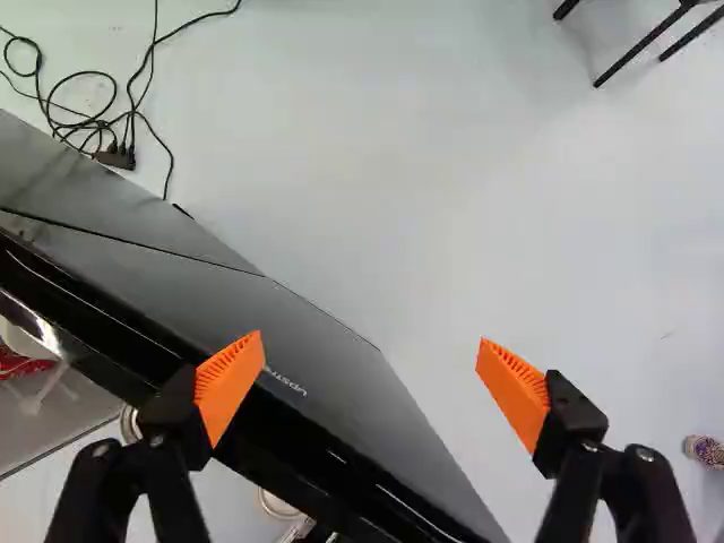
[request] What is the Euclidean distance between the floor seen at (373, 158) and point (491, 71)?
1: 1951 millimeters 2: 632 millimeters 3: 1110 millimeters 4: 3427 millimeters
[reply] 2
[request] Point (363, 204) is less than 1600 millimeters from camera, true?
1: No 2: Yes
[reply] 2
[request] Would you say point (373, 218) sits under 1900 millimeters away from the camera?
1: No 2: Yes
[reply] 2
